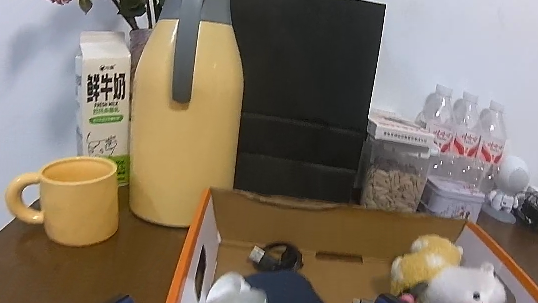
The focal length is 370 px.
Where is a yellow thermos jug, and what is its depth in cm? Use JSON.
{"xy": [187, 121], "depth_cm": 40.4}
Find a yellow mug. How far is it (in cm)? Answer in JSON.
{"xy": [77, 201], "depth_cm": 36.5}
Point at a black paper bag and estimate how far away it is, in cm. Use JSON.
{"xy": [305, 95], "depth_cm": 53.3}
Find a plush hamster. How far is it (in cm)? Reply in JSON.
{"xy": [461, 289], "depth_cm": 28.8}
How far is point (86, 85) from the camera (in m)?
0.46
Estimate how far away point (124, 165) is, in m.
0.54
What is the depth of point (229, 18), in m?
0.41
